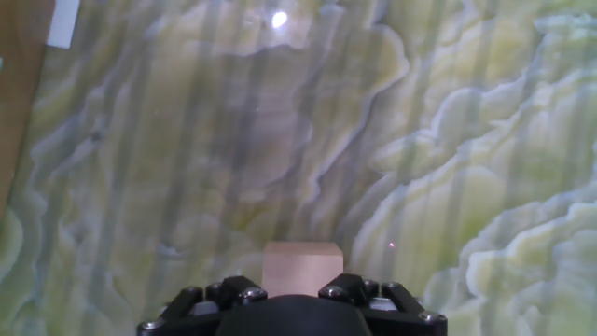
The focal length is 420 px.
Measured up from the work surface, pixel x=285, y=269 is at 2 in.
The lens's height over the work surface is 12 in.
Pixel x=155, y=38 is 0 in above the work surface.
